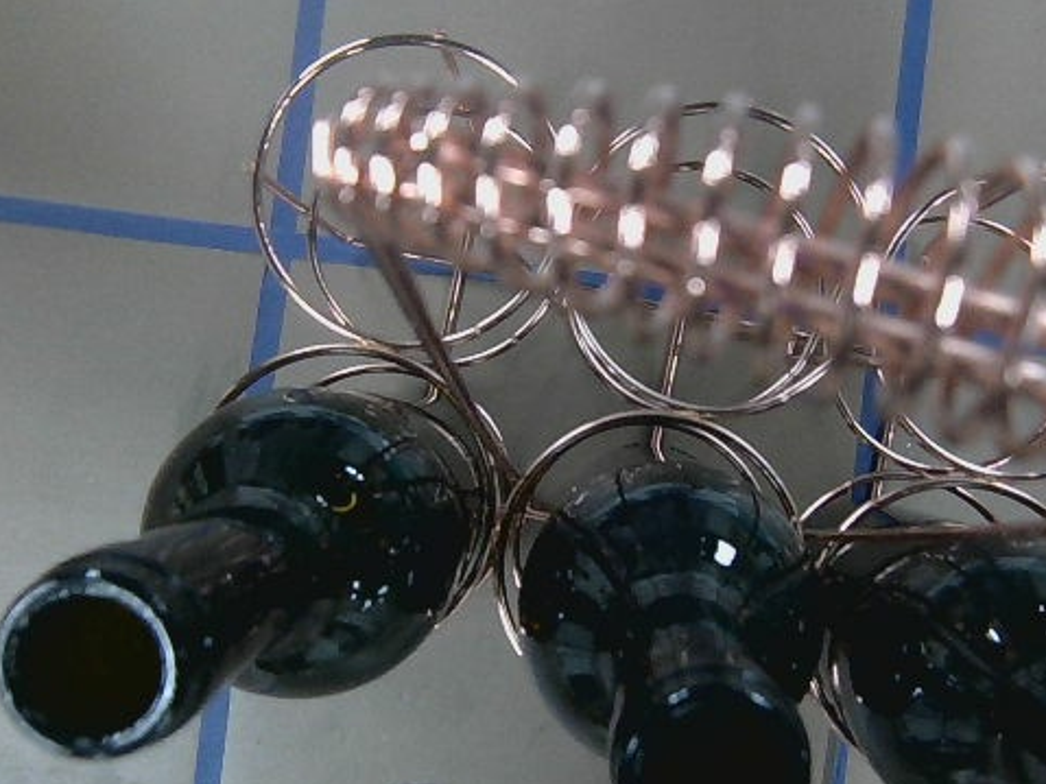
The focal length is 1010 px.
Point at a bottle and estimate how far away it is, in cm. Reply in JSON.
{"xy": [315, 523], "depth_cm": 20.1}
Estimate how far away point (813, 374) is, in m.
0.383
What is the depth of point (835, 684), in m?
0.270
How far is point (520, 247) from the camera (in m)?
0.078
